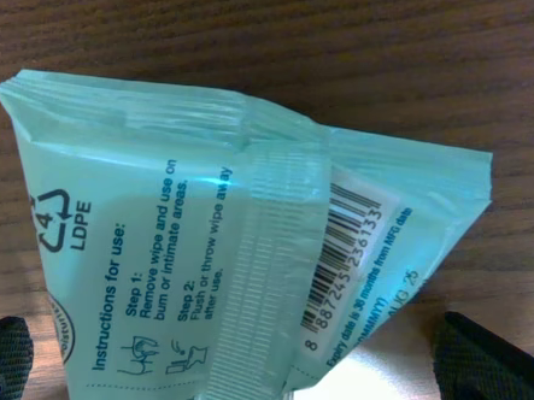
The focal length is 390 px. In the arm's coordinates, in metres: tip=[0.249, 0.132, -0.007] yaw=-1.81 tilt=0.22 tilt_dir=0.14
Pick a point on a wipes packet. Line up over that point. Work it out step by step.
Wipes packet: at (250, 227)
Going straight down, the gripper lands at: (212, 341)
Offset right in the picture ≈ 0.008 m
Offset up in the picture ≈ 0.037 m
Picture right, in the arm's axes = (cos(yaw), sin(yaw)) = (cos(-1.81), sin(-1.81)) = (-0.237, -0.972)
Picture up, in the arm's axes = (-sin(yaw), cos(yaw)) = (0.972, -0.237)
Move = offset right * picture right + offset up * picture up = 0.008 * (-0.237, -0.972) + 0.037 * (0.972, -0.237) = (0.034, -0.017) m
Target = tip + move = (0.249, 0.132) + (0.034, -0.017) = (0.283, 0.115) m
Length of the move = sqrt(0.034^2 + (-0.017)^2) = 0.038 m
Lined up already (within 0.02 m)? 0.038 >= 0.02, so no
